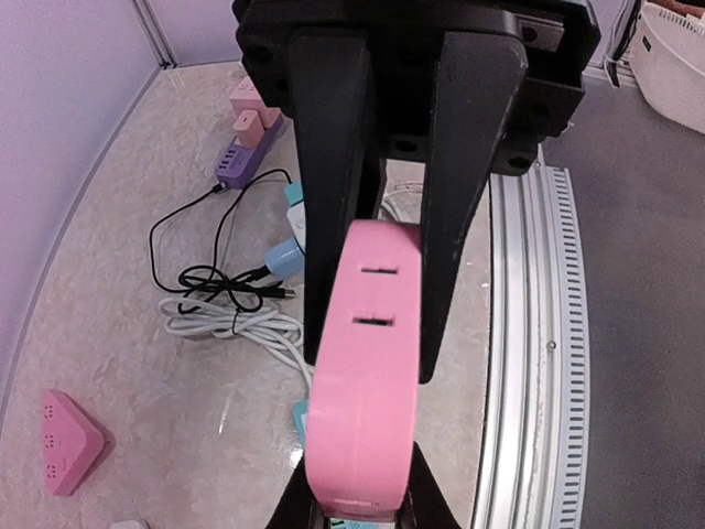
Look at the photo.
The distance of the surface at (415, 233) from the surface at (205, 245) is about 0.494 metres.
The distance of the surface at (159, 31) from the surface at (651, 138) is about 1.081 metres.
The distance of the surface at (426, 301) from the surface at (525, 219) is about 0.473 metres.
The surface at (426, 301) appears at a camera distance of 0.079 metres.
The surface at (525, 219) sits 0.493 metres from the camera.
The z-distance from the camera to the surface at (159, 31) is 0.734 metres.
